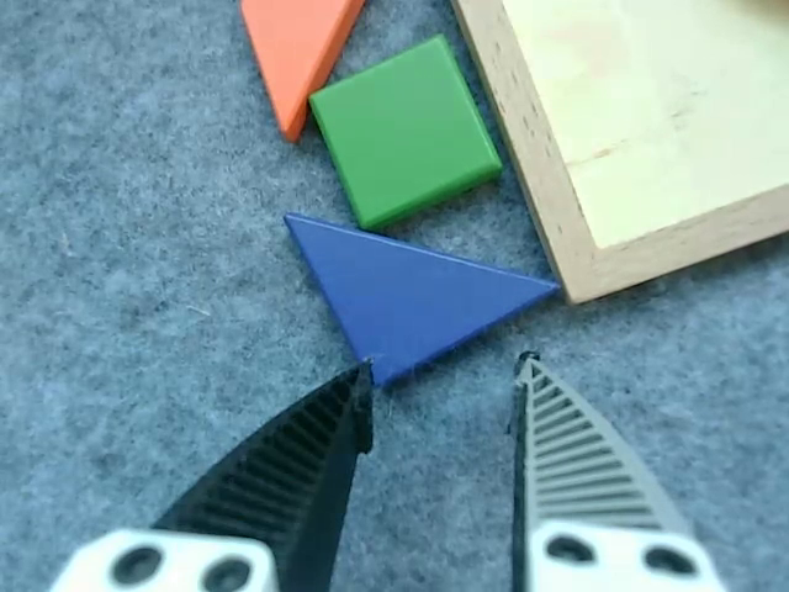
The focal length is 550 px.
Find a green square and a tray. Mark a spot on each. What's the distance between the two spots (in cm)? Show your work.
Green square: pixel (404, 130), depth ≈ 12.7 cm
Tray: pixel (543, 197), depth ≈ 12.2 cm
Offset in the image plane ≈ 3.4 cm
Depth offset = 12.7 - 12.2 = 0.5 cm
Distance = √(offset in the image plane² + depth offset²) = √(3.4² + 0.5²) = 3.4 cm
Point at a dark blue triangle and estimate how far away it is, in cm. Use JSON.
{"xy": [414, 296], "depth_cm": 12.3}
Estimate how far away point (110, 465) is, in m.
0.137
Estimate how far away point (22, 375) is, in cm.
14.1
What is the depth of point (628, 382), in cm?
12.6
